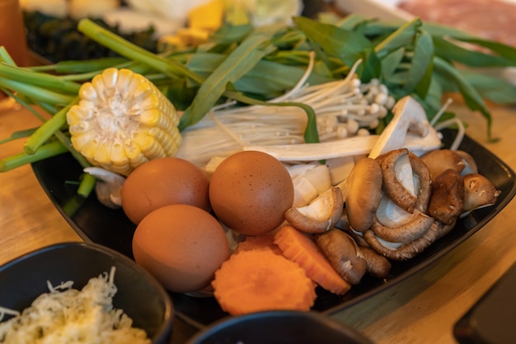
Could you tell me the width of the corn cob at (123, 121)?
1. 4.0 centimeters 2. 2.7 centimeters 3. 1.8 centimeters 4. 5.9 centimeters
4.

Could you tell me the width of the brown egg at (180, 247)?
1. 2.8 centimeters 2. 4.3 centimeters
2.

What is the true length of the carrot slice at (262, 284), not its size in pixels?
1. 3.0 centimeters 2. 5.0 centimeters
2.

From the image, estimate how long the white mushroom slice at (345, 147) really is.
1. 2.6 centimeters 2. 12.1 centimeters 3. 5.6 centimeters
2.

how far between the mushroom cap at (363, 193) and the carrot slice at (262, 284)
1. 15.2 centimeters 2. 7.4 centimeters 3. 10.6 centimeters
2.

